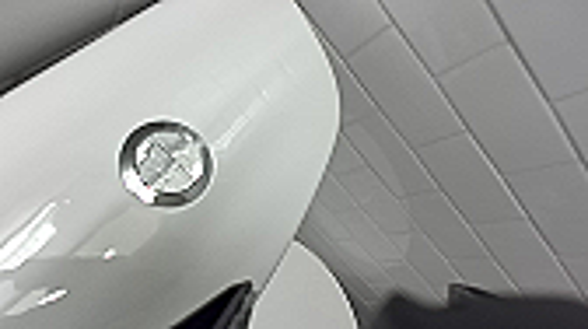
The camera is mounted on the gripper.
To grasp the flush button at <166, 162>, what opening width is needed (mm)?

Approx. 56 millimetres

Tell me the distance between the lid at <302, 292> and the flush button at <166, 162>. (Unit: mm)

Approx. 575 millimetres

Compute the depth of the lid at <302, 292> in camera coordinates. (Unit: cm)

Approx. 70.0 centimetres

